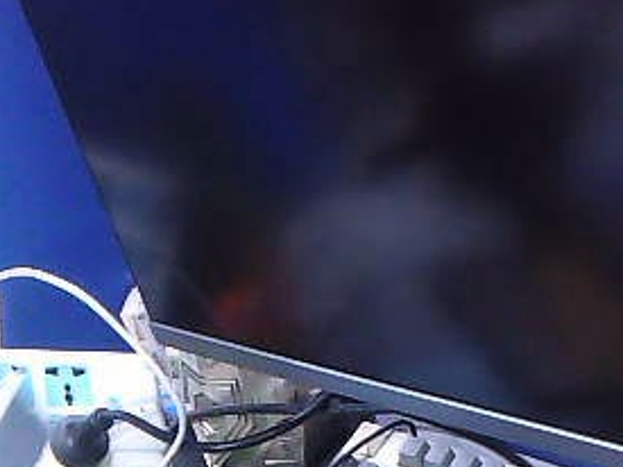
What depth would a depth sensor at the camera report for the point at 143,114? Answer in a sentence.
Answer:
Looking through the camera, the point at 143,114 is about 48.2 centimetres away.
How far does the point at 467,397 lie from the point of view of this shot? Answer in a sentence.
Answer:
From the lens, the point at 467,397 is about 45.1 centimetres away.
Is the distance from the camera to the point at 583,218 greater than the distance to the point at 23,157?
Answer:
No
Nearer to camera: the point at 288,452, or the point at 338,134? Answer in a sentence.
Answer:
From the camera's viewpoint, the closer of the point at 288,452 and the point at 338,134 is the point at 338,134.
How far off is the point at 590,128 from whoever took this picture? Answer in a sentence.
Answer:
From the look of it, the point at 590,128 is 33.3 centimetres from the camera.
